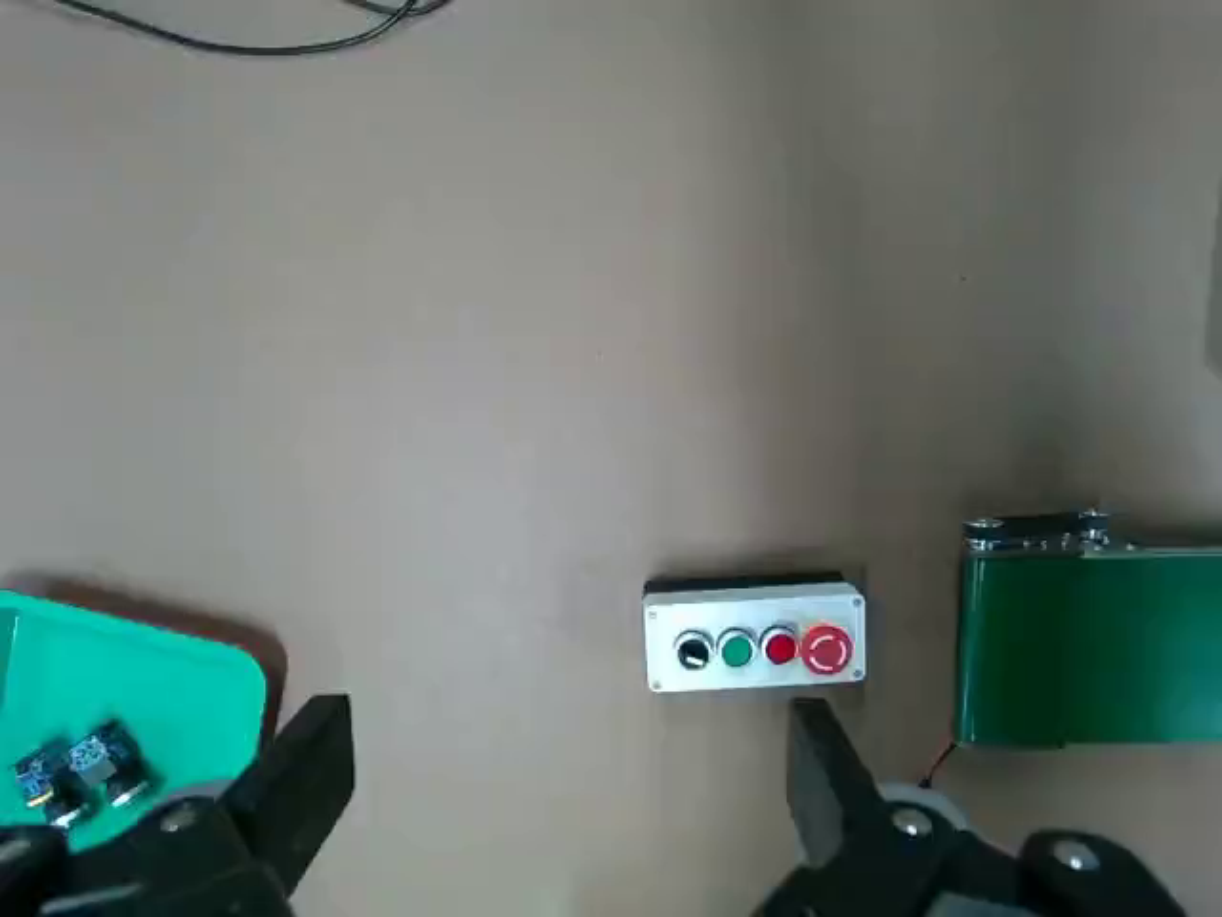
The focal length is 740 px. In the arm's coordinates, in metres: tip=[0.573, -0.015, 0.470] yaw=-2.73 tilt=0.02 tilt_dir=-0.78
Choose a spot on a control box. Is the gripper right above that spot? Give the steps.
Control box: pixel (718, 635)
Where the gripper would land: (617, 467)
Gap right in the picture: about 0.078 m
Gap up in the picture: about -0.124 m
Picture right, in the arm's axes = (cos(yaw), sin(yaw)) = (cos(-2.73), sin(-2.73)) = (-0.916, -0.400)
Picture up, in the arm's axes = (-sin(yaw), cos(yaw)) = (0.400, -0.916)
Move = gap right * picture right + gap up * picture up = 0.078 * (-0.916, -0.400) + (-0.124) * (0.400, -0.916) = (-0.121, 0.082) m
Goal = tip + move = (0.573, -0.015) + (-0.121, 0.082) = (0.452, 0.067) m
Length of the move = sqrt((-0.121)^2 + 0.082^2) = 0.146 m
Lined up (within 0.02 m)? 0.146 >= 0.02, so no
